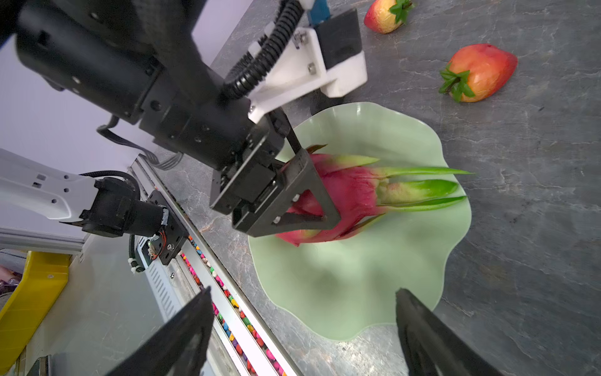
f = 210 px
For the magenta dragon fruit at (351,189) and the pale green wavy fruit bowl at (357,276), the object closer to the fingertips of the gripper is the magenta dragon fruit.
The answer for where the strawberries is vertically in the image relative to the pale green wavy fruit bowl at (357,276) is up.
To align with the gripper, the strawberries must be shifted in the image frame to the left.
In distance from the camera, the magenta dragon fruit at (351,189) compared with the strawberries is closer.
